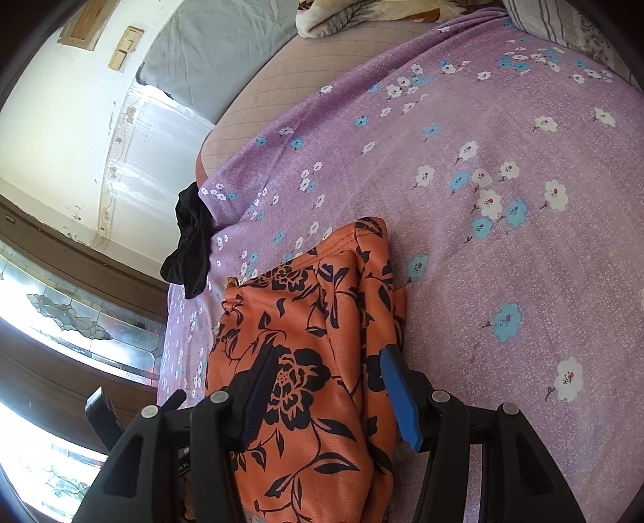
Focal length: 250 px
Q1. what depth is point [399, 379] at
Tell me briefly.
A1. From where the picture was taken, point [399, 379] is about 3.5 inches away.

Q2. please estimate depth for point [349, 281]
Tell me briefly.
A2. In this image, the depth of point [349, 281] is roughly 7.0 inches.

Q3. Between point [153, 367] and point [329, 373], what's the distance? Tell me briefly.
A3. Point [153, 367] and point [329, 373] sit about 49.2 inches from each other.

